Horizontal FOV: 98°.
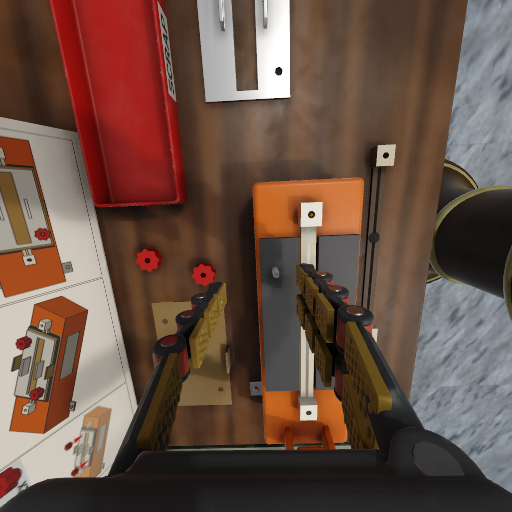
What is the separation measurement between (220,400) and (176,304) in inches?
6.26

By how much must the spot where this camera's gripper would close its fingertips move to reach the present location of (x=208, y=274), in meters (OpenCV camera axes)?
(-0.060, -0.012, 0.094)

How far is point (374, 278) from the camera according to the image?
27.0 cm

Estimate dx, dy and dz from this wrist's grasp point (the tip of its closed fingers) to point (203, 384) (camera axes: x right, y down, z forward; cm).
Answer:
(-7.8, 14.8, 14.8)

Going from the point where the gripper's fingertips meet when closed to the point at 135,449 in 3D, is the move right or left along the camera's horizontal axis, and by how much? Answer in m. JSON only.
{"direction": "left", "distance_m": 0.038}

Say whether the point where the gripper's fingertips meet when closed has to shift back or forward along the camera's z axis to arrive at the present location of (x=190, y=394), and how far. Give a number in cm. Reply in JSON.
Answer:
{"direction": "forward", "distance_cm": 15.3}

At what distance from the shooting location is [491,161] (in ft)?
3.026

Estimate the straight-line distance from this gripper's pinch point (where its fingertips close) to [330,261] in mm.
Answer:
83

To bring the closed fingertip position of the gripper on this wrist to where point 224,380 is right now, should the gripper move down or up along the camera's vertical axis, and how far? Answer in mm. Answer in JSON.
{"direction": "down", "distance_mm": 141}

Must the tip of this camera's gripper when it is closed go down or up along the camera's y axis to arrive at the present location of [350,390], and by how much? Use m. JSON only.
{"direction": "down", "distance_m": 0.021}

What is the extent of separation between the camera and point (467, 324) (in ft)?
3.619

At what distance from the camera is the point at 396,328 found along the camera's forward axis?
0.953 feet

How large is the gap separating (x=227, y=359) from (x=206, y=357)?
0.116 feet

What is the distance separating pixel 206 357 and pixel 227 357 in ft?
0.119

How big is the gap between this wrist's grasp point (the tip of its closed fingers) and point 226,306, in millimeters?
131

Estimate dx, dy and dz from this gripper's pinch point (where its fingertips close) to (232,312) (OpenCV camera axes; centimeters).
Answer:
(-3.4, 4.0, 12.2)

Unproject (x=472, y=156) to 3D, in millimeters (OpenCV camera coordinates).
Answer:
(897, -412, 919)

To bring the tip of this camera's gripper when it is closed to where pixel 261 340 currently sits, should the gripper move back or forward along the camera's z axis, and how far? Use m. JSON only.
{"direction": "forward", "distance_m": 0.069}

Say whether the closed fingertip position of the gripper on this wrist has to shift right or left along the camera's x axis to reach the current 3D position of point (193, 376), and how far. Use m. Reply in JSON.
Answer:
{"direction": "left", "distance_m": 0.091}

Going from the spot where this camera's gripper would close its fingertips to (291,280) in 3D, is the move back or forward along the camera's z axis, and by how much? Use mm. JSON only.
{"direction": "forward", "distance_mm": 47}
